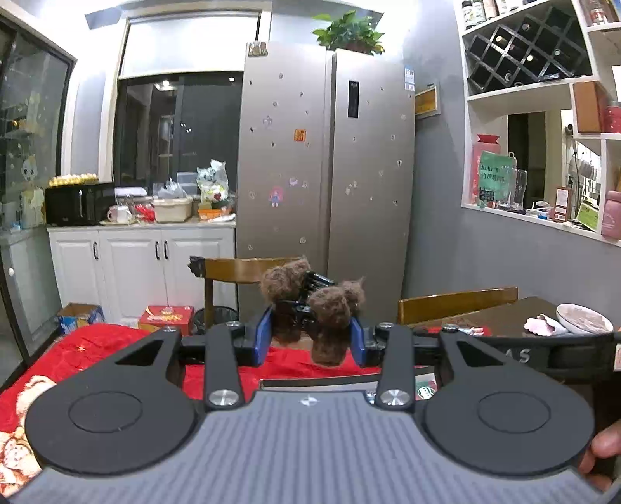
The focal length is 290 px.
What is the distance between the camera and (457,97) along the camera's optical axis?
3.950 feet

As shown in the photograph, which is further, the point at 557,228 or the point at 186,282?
the point at 186,282

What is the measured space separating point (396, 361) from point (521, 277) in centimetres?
116.2

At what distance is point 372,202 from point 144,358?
1.49 metres

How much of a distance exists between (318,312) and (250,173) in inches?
49.97

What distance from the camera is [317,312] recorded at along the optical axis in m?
0.13

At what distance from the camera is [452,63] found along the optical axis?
1180mm

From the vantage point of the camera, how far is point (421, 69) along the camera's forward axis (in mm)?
1446

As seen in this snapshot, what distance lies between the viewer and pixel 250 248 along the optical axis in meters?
1.40

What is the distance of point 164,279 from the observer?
1673mm

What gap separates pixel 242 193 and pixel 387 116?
0.86 m

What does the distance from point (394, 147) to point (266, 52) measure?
2.734 feet

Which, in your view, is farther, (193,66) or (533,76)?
(193,66)

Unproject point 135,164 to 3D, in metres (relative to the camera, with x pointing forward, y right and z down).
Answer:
(1.909, -1.366, -0.622)

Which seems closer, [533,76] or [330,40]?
[533,76]

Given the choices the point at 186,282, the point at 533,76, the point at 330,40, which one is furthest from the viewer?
the point at 186,282

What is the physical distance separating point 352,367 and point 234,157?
1.88 m

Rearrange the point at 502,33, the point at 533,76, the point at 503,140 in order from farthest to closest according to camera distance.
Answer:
the point at 503,140 > the point at 502,33 > the point at 533,76

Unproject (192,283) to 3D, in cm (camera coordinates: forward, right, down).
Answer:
(172.5, -74.6, 25.1)

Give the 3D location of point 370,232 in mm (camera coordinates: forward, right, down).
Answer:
(1528, 316, -59)

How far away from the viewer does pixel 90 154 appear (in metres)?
1.70

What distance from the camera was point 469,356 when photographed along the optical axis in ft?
0.26

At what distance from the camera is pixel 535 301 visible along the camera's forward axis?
0.77m
